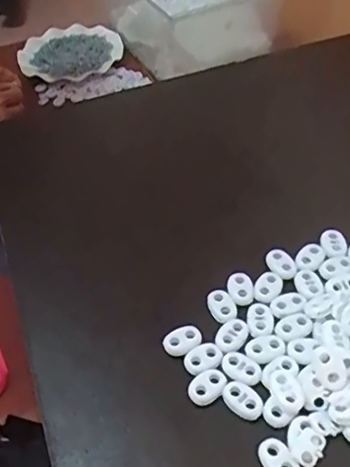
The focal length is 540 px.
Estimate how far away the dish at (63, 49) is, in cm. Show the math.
Edges: (17, 62), (123, 44)
Physical span: about 19.4 cm
Span in the image = sqrt((123 - 17)^2 + (62 - 44)^2) = 108 px
Depth = focal length * physical span / span in the image = 540 * 19.4 / 108 = 97.0 cm
